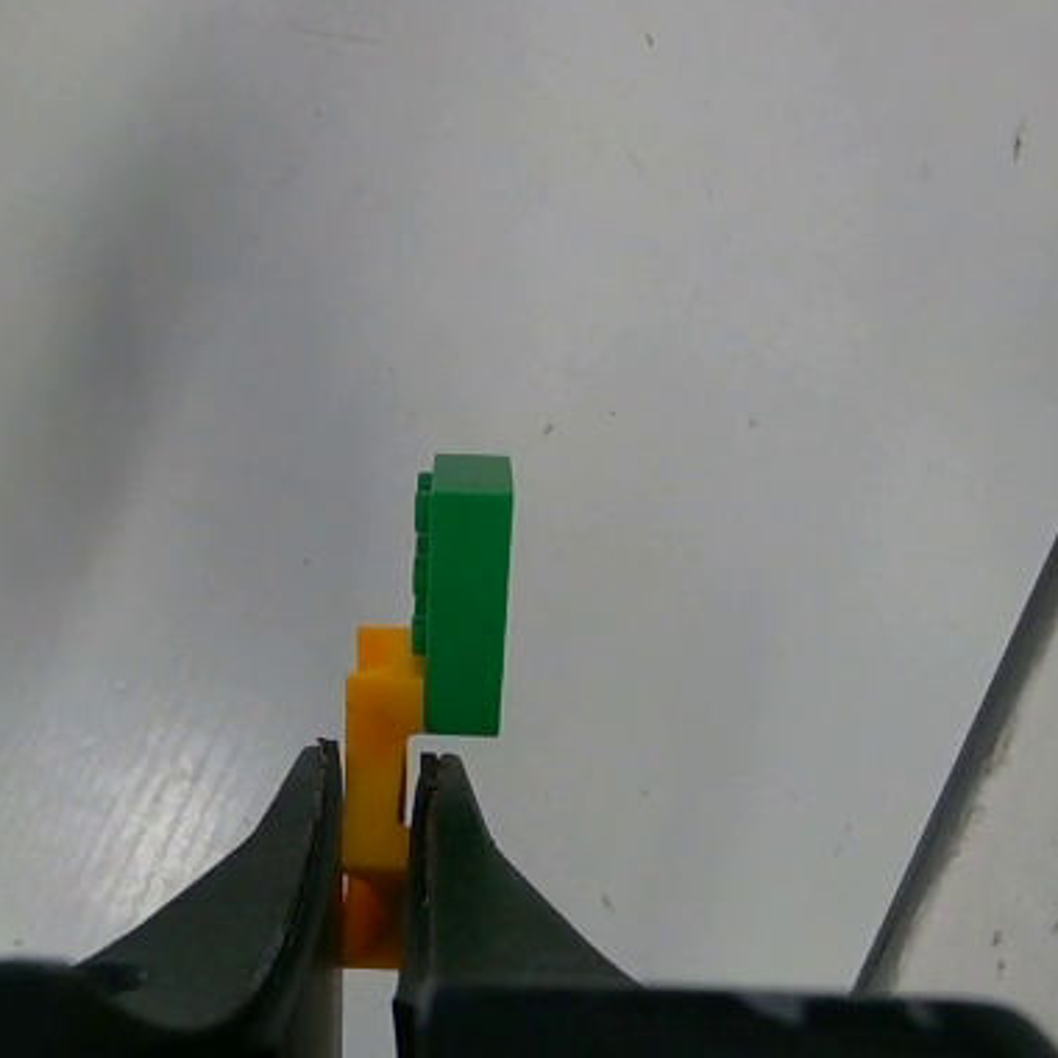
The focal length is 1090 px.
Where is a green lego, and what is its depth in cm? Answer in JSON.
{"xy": [466, 494], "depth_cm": 12.1}
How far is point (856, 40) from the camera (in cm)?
31.3
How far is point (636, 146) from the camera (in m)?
0.288
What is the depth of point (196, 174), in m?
0.243
